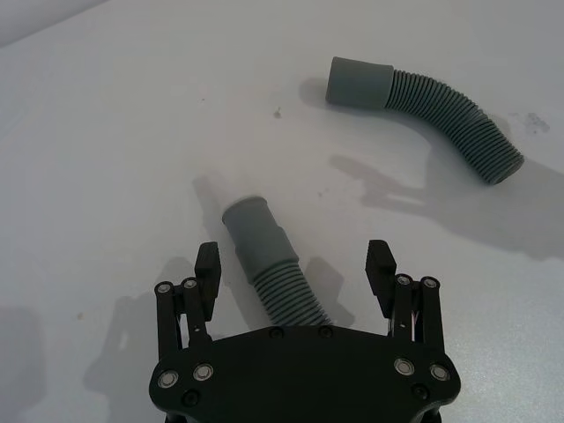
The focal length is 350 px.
The image puts the surface at (135, 135) at a depth of 20.8 centimetres.
The camera depth at the surface at (338, 18) is 28.1 centimetres.
The image puts the surface at (462, 98) at a depth of 22.7 centimetres.
Along the camera's viewing axis, the surface at (147, 54) is 23.7 centimetres out.
In camera coordinates, the surface at (272, 152) has a depth of 21.5 centimetres.
The front-to-back separation from the surface at (187, 293) back to the surface at (455, 163) is 9.5 centimetres.
